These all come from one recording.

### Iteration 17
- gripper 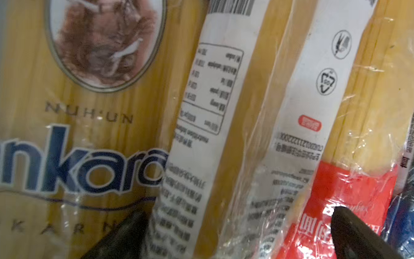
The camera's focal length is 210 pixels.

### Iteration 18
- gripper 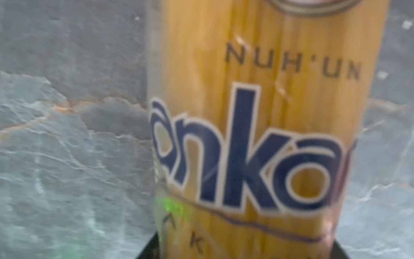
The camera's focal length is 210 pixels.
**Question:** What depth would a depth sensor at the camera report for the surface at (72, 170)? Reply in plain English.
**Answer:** The distance between the camera and the surface at (72, 170) comes out to 10.4 centimetres.

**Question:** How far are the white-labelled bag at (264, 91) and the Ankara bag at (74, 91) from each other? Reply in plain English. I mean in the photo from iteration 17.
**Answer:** Measured in 3D, the distance from the white-labelled bag at (264, 91) to the Ankara bag at (74, 91) is 7.1 centimetres.

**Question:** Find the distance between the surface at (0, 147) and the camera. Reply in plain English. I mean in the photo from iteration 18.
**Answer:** The surface at (0, 147) appears at a camera distance of 10.5 centimetres.

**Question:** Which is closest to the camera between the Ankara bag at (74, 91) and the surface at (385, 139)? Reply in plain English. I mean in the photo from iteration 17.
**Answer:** Comparing the Ankara bag at (74, 91) and the surface at (385, 139), the smaller distance from the camera belongs to the Ankara bag at (74, 91).

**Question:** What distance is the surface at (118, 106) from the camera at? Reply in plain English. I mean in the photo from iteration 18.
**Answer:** In camera coordinates, the surface at (118, 106) has a depth of 9.1 centimetres.

